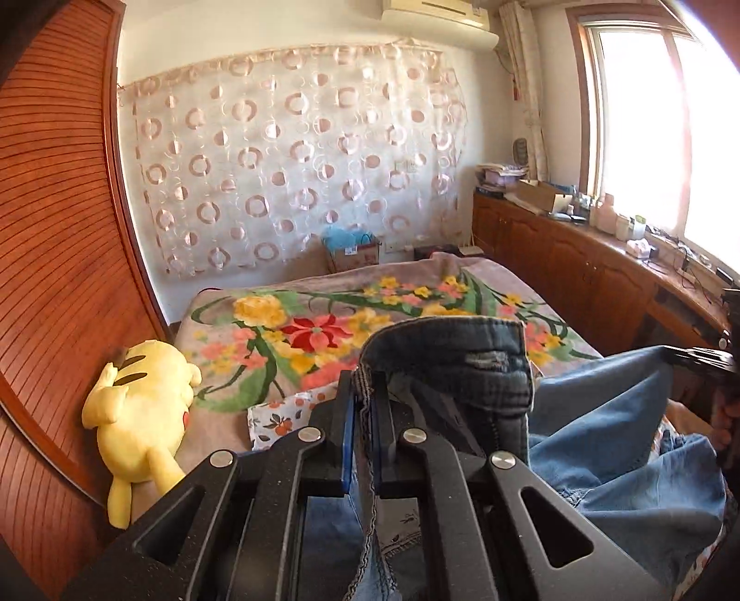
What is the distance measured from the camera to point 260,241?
1.692 metres

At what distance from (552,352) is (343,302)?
2.480 feet

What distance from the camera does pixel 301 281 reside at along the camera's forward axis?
1204 mm

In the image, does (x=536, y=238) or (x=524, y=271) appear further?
(x=524, y=271)

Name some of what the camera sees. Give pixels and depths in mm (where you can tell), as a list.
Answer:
- window (662, 124)
- low wooden cabinet (568, 260): 1241 mm
- wooden wardrobe (55, 231)
- circle-patterned curtain (297, 156): 1489 mm

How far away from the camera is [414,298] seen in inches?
41.73

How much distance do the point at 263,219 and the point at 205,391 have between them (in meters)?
1.289

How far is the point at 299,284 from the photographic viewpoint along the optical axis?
46.22 inches

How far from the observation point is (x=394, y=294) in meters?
1.084

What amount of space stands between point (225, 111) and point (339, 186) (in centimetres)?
87.6

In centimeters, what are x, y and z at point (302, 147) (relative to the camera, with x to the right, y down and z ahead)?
(-36.4, -97.1, 146.9)

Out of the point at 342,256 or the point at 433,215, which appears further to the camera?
the point at 433,215

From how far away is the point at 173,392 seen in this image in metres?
0.505

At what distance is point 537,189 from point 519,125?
2.347 feet

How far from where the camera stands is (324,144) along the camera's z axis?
58.90 inches

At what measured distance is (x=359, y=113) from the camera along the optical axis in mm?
1434

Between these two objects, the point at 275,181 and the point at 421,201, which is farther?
the point at 421,201

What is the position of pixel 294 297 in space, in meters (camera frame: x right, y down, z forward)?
(-0.265, -0.054, 1.078)
